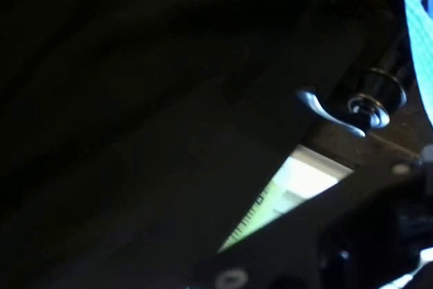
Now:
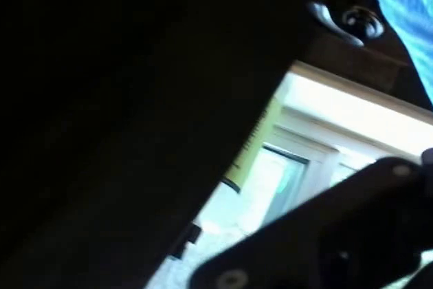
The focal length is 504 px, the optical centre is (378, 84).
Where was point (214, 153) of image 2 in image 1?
[197, 241]
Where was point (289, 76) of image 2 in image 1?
[291, 161]
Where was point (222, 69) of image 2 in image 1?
[220, 150]
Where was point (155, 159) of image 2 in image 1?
[134, 243]
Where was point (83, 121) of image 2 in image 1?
[72, 195]
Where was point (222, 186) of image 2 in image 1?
hidden
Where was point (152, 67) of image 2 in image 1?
[151, 144]
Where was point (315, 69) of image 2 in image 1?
[319, 157]
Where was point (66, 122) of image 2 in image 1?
[55, 194]
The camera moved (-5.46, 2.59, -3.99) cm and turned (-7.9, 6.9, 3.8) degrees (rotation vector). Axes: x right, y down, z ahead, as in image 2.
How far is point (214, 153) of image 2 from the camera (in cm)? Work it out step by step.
Same point in image 1: (197, 241)
Lens distortion: small
Corrected for the turn = (197, 241) rotated by (7.9, -6.9, -3.8) degrees = (142, 187)
Disparity in x = 142 - 214 = -72 px
Pixels from centre = 142 - 378 = -236 px
Depth = (focal length * move right - pixels from centre * move ahead) / disparity = (504 * (-5.46) - (-236) * (-3.99)) / (-72) = (-2751.84 - 941.64) / (-72) = -3693.48 / (-72) = 51.3 cm
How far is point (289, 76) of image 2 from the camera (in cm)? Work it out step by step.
Same point in image 1: (291, 161)
Lens distortion: small
Corrected for the turn = (291, 161) rotated by (7.9, -6.9, -3.8) degrees = (231, 100)
Disparity in x = 231 - 289 = -58 px
Pixels from centre = 231 - 378 = -147 px
Depth = (focal length * move right - pixels from centre * move ahead) / disparity = (504 * (-5.46) - (-147) * (-3.99)) / (-58) = (-2751.84 - 586.53) / (-58) = -3338.37 / (-58) = 57.6 cm
